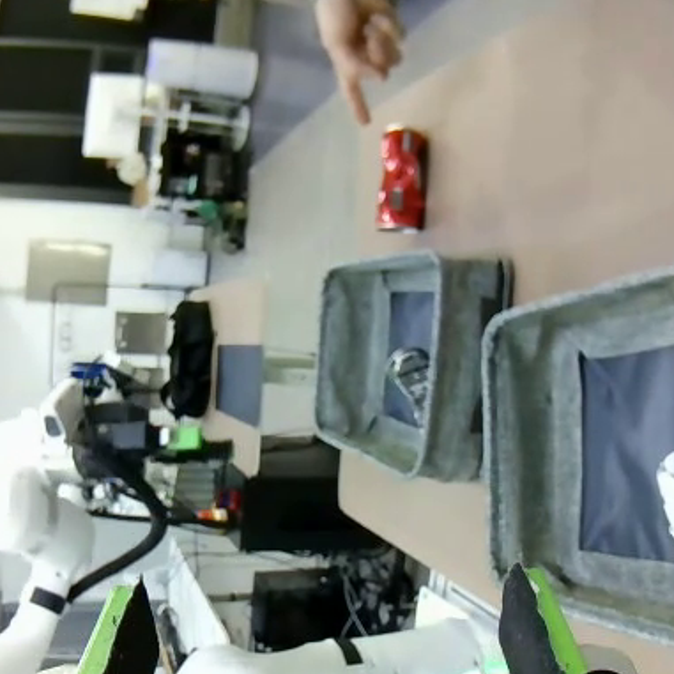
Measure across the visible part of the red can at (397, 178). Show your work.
True size ≈ 5.2 cm
Opposite edges: (382, 178), (425, 180)
Size in pixels = √((425 - 382)² + (180 - 178)²) = 43 px
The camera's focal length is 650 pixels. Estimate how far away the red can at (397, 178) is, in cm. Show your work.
Distance = focal length · true size / size in pixels = 650 · 5.2 / 43 = 78.6 cm
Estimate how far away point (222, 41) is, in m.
4.935
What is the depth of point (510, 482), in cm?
49.5
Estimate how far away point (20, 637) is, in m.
0.781
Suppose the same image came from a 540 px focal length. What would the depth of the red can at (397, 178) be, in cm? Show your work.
Distance = focal length · true size / size in pixels = 540 · 5.2 / 43 = 65.3 cm
